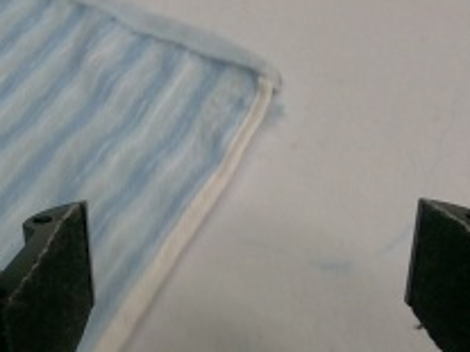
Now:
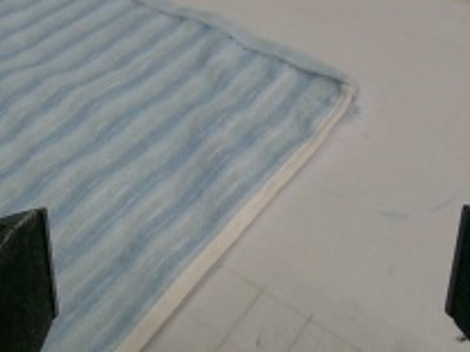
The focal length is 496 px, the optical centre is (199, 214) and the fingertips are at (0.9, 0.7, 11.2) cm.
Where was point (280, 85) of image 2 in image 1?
[179, 84]
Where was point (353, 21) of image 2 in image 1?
out of view
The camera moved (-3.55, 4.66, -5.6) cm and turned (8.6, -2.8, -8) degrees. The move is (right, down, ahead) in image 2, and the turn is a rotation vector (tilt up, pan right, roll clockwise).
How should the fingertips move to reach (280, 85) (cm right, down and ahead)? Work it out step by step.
In image 1: (179, 84)
Lens distortion: small
Corrected for the turn = (179, 84) rotated by (-8.6, 2.8, 8) degrees = (216, 161)
Shift in y = 161 - 85 = 76 px
Pixels from centre = 161 - 214 = -53 px
Depth = (focal length · move down - pixels from centre · move ahead) / shift = (496 · 4.66 - (-53) · (-5.6)) / 76 = (2311.36 - 296.8) / 76 = 2014.56 / 76 = 26.5 cm
Right of the camera = (x - centre x) · depth / focal length = (280 - 199) · 26.5 / 496 = 4.3 cm
Down from the camera = (y - centre y) · depth / focal length = (85 - 214) · 26.5 / 496 = -6.9 cm
From the fingertips = (right, down, depth) - fingertips = (4.3, -6.9, 26.5) - (0.9, 0.7, 11.2) = (3.4, -7.6, 15.3) cm
Between the fingers? no
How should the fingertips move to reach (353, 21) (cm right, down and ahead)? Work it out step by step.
In image 1: out of view, so can't triangulate
Estimated depth ≈ 30.2 cm
Right of the camera ≈ 9.4 cm
Down from the camera ≈ -11.9 cm
From the fingertips = (right, down, depth) - fingertips = (9.4, -11.9, 30.2) - (0.9, 0.7, 11.2) = (8.5, -12.6, 19.0) cm
Between the fingers? no
